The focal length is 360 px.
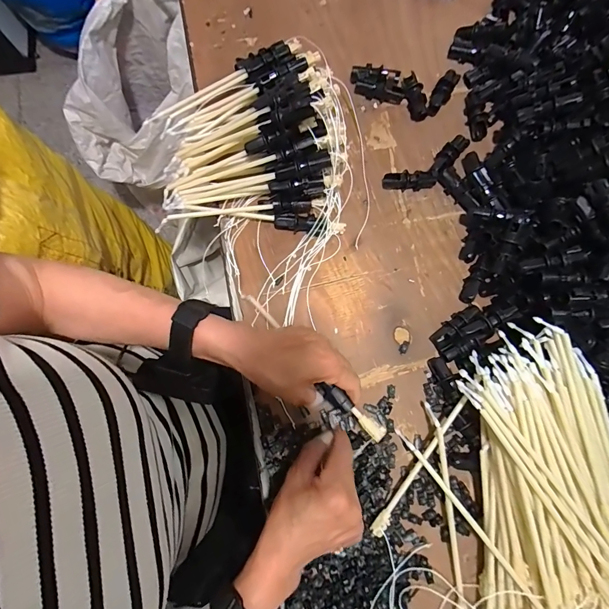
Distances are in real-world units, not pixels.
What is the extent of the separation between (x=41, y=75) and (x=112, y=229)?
1045mm

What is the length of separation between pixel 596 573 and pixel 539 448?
11.4 cm

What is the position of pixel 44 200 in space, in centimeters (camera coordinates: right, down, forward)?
(-35.8, -14.4, 48.9)

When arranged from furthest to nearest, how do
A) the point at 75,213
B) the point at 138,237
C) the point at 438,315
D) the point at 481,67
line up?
1. the point at 138,237
2. the point at 75,213
3. the point at 481,67
4. the point at 438,315

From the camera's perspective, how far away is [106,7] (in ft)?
2.122

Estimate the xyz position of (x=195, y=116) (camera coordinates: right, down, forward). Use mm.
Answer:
(-141, -243, 460)

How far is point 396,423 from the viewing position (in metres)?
0.413

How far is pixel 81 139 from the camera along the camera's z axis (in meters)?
0.754

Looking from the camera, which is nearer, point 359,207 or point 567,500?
point 567,500

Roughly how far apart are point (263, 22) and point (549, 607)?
30.30 inches

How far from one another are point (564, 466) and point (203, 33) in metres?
0.705

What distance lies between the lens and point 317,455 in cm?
32.5

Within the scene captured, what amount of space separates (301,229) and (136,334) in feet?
0.762

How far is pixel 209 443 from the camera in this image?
38.3 cm

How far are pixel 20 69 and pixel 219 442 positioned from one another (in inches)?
60.13

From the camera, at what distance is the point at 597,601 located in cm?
32.7

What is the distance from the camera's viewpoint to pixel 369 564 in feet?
1.222

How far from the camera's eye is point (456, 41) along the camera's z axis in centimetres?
49.9

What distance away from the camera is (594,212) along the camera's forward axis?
15.31 inches

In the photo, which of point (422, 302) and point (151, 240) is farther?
point (151, 240)

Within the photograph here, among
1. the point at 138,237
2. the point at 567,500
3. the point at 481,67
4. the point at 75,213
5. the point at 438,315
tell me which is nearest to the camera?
the point at 567,500

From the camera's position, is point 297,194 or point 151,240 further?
point 151,240

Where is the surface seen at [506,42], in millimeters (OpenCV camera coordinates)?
(265, -344, 466)
